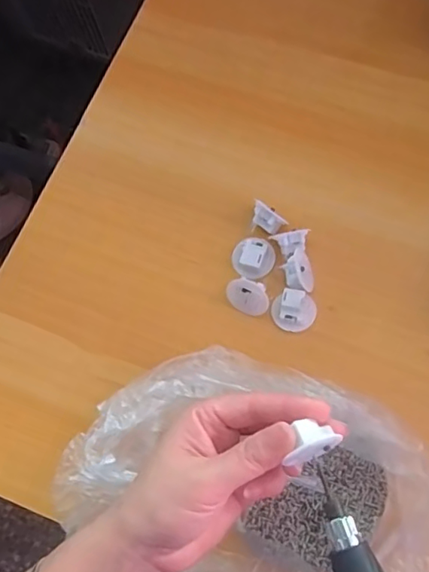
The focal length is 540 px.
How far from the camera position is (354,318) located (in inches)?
15.80

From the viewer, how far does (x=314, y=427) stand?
0.26 meters

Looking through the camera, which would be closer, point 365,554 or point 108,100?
point 365,554

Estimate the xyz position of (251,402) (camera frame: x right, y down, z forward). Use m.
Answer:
(0.020, 0.062, 0.279)

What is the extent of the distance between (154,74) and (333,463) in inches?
14.66

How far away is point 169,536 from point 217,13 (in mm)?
469

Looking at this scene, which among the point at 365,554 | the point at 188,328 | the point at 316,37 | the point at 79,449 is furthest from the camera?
the point at 316,37

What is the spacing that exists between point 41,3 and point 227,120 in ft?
2.75

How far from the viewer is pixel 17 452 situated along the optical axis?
40.2 centimetres

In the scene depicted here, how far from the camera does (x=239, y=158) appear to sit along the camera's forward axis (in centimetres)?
48.1

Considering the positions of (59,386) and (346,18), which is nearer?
(59,386)

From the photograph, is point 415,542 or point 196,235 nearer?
point 415,542

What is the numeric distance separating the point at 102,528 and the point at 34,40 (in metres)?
1.13

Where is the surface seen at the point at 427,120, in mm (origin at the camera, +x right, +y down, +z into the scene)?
(186, -142, 479)

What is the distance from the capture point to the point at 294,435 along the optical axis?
0.26 metres

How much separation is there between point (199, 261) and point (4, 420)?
0.631 feet

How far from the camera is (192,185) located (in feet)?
1.54

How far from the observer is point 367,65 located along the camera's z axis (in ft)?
1.68

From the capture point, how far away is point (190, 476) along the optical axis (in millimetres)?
261

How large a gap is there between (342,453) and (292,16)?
0.41 m

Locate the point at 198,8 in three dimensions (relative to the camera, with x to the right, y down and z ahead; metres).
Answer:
(-0.013, -0.254, 0.544)

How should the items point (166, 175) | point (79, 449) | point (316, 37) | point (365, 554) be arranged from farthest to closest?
point (316, 37)
point (166, 175)
point (79, 449)
point (365, 554)

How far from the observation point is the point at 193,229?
0.45 meters
